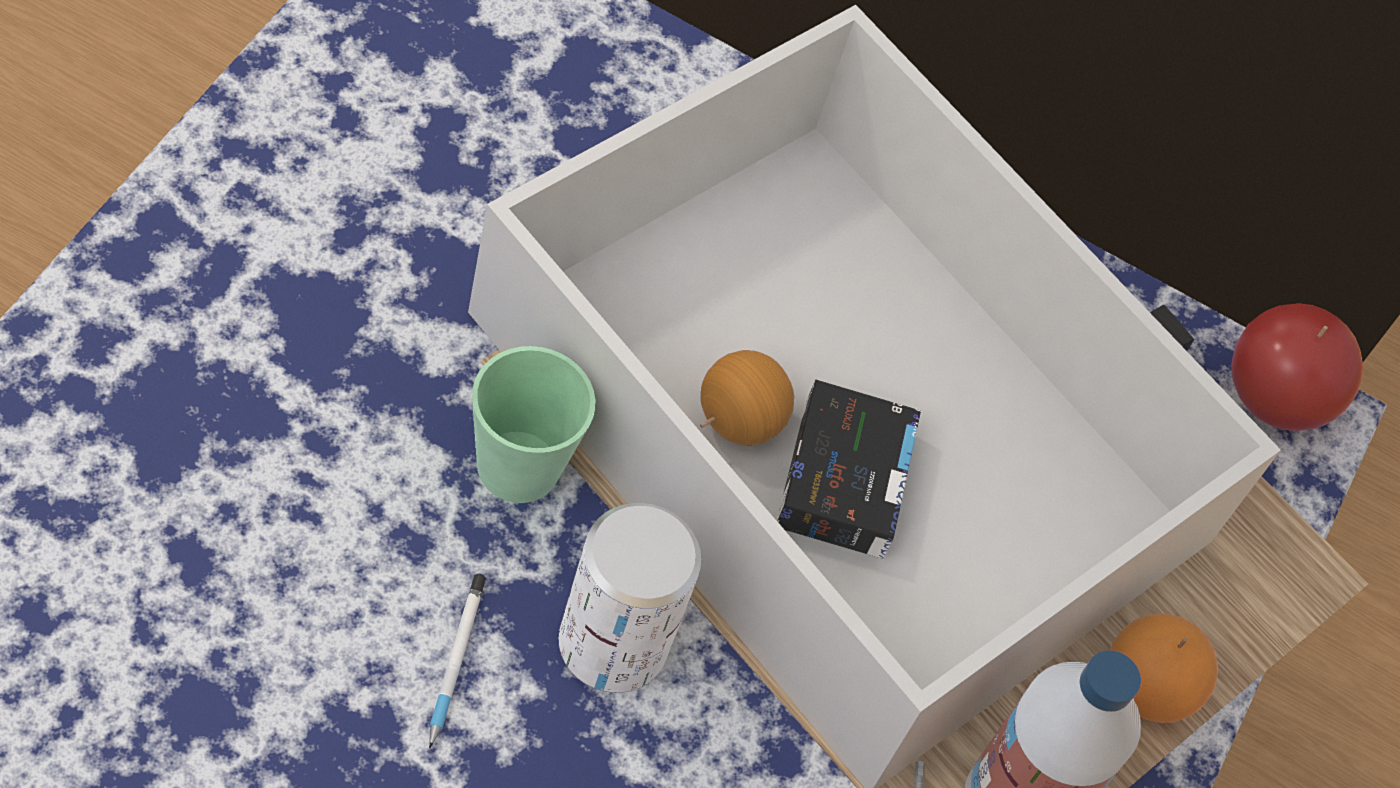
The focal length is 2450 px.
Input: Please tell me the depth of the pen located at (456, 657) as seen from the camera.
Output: The pen located at (456, 657) sits about 1.44 metres away.
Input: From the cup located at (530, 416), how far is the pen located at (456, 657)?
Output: The distance is about 0.17 metres.
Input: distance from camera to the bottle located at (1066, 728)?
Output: 1.33 metres, roughly.
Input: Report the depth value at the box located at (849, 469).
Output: Looks like 1.52 metres.
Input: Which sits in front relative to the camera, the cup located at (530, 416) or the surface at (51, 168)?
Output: The closer one is the cup located at (530, 416).
